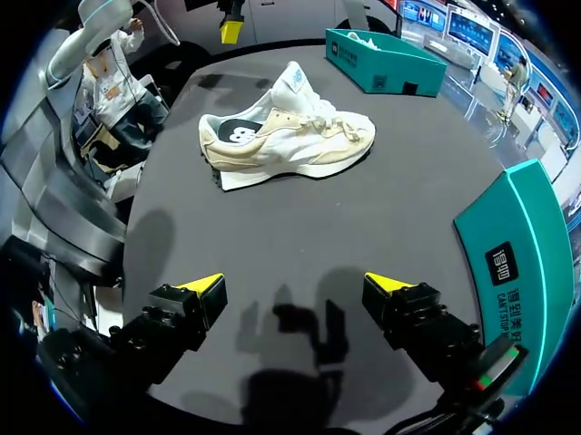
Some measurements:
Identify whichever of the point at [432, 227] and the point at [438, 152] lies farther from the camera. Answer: The point at [438, 152].
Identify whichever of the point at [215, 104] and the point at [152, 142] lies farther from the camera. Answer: The point at [152, 142].
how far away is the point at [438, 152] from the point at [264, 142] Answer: 36.9 centimeters.
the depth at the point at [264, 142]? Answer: 24.5 centimeters.
